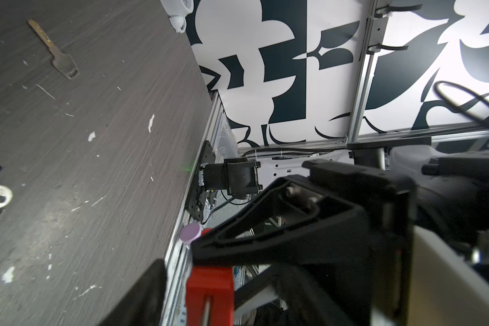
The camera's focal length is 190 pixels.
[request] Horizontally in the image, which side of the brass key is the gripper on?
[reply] Right
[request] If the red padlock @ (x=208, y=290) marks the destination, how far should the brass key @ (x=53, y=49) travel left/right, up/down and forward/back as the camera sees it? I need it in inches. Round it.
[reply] Right: 7 inches / down: 6 inches / back: 5 inches
